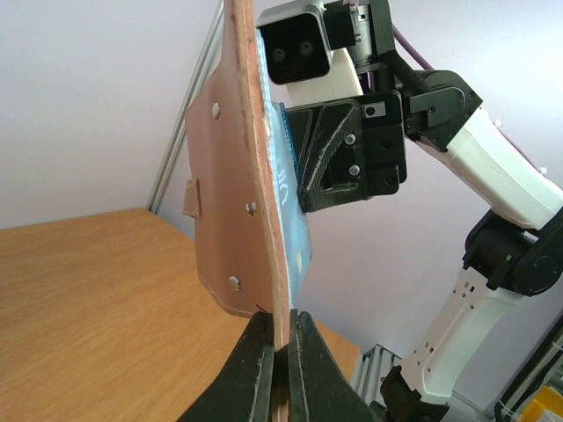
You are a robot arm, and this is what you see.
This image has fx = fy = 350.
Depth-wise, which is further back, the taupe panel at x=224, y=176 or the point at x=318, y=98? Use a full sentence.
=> Comparing how far the taupe panel at x=224, y=176 and the point at x=318, y=98 are from the camera, the farther is the point at x=318, y=98.
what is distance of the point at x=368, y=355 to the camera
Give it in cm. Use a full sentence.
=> From the viewpoint of this photo, the point at x=368, y=355 is 83.1 cm away.
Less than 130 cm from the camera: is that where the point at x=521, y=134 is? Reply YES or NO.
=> YES
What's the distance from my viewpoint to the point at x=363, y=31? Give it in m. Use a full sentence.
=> Looking through the camera, the point at x=363, y=31 is about 0.271 m away.
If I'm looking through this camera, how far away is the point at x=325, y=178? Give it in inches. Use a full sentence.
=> In this image, the depth of the point at x=325, y=178 is roughly 8.5 in.
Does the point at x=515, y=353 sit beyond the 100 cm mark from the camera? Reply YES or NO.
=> NO
